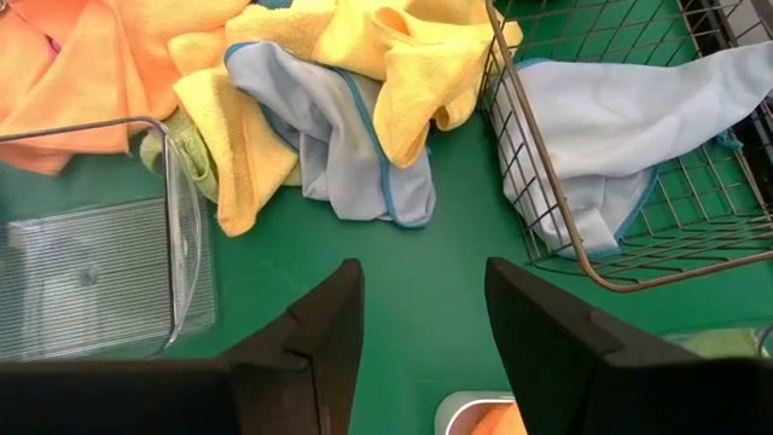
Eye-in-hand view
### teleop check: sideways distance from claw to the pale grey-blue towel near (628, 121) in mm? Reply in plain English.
About 197 mm to the right.

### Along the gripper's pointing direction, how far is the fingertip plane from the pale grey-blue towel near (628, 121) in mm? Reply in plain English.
247 mm more.

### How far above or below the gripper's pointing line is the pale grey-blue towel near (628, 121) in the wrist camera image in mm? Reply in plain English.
Offset is 16 mm up.

